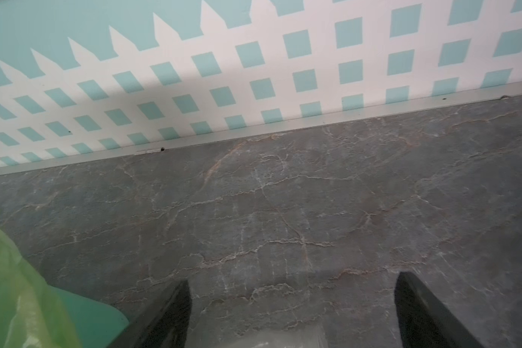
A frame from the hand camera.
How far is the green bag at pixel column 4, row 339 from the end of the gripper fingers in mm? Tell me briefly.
Around 153 mm, I'd say.
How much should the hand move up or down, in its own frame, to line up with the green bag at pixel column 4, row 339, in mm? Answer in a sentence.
Shift 48 mm down.
